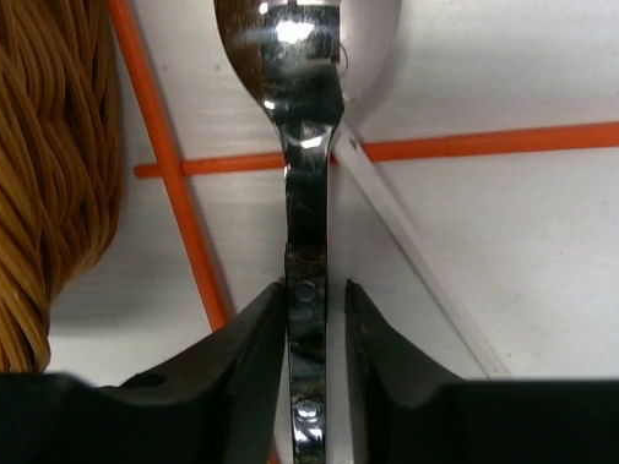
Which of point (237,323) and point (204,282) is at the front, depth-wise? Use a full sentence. Between point (237,323) and point (204,282), the lens is nearest to point (237,323).
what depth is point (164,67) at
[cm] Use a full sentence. Measured from the camera, point (164,67) is 12.5 centimetres away.
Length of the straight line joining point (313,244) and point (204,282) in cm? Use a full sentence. The straight-line distance between point (313,244) and point (204,282) is 3.9 centimetres.
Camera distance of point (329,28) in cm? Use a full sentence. Point (329,28) lies at roughly 10.6 centimetres from the camera.
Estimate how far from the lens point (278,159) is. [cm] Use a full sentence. The distance from the camera to point (278,159) comes out to 13.2 centimetres.
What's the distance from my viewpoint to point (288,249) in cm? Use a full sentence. Along the camera's viewing axis, point (288,249) is 13.0 centimetres out.
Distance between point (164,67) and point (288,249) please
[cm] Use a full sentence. The Euclidean distance from point (164,67) to point (288,249) measures 5.6 centimetres.
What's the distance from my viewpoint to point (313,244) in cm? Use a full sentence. The camera sees point (313,244) at a depth of 12.9 centimetres.
